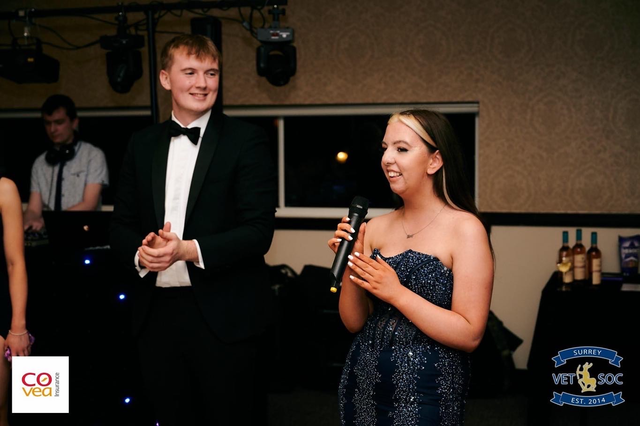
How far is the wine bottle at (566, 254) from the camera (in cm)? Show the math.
Edges: (565, 230), (564, 284)
True size ~ 32.1 cm
Size in pixels = sqrt((565 - 564)**2 + (284 - 230)**2) = 54 px
Focal length ~ 620 px
Distance = focal length * true size / size in pixels = 620 * 32.1 / 54 = 368.6 cm
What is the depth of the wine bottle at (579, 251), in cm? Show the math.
Edges: (578, 228), (580, 281)
True size ~ 31.1 cm
Size in pixels = sqrt((580 - 578)**2 + (281 - 228)**2) = 53 px
Distance = focal length * true size / size in pixels = 620 * 31.1 / 53 = 363.8 cm
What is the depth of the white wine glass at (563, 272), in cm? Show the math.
Edges: (564, 252), (565, 289)
True size ~ 21.8 cm
Size in pixels = sqrt((565 - 564)**2 + (289 - 252)**2) = 37 px
Distance = focal length * true size / size in pixels = 620 * 21.8 / 37 = 365.3 cm
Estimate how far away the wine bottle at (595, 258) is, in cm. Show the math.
Edges: (594, 231), (594, 285)
True size ~ 31.1 cm
Size in pixels = 285 - 231 = 54 px
Distance = focal length * true size / size in pixels = 620 * 31.1 / 54 = 357.1 cm
